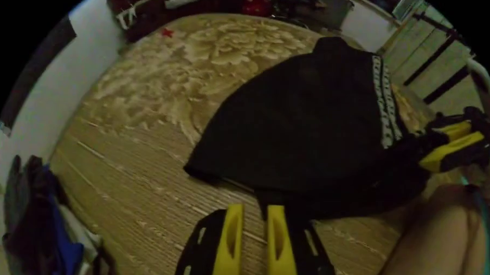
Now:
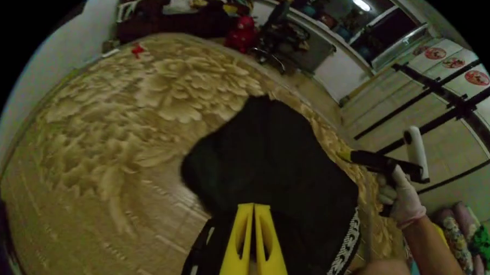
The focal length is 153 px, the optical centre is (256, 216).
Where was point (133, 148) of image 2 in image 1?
[196, 84]
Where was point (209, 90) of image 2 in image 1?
[249, 42]
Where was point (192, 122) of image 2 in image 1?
[243, 63]
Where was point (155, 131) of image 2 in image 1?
[213, 72]
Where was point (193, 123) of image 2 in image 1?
[244, 63]
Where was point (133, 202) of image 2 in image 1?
[203, 118]
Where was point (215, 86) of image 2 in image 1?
[253, 39]
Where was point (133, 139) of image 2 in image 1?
[194, 80]
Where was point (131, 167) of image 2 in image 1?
[198, 97]
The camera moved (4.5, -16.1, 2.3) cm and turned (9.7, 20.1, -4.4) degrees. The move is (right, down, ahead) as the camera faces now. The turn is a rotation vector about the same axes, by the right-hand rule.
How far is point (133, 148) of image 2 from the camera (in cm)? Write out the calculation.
Same point in image 1: (196, 84)
Lens distortion: too large to triangulate
Depth by eye ≈ 27.2 cm
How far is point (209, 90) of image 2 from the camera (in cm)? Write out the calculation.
Same point in image 1: (249, 42)
Lens distortion: too large to triangulate
Depth by eye ≈ 40.6 cm
